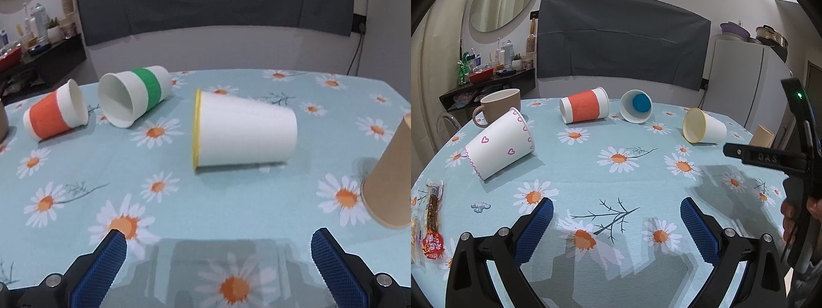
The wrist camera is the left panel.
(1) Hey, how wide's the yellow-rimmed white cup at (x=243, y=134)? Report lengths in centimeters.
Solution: 5.9
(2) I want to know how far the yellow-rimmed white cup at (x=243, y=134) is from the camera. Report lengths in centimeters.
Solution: 19.2
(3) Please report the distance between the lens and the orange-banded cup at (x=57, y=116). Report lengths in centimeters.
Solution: 26.0
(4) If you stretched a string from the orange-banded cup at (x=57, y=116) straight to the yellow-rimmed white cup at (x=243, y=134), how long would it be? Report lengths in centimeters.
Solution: 25.1
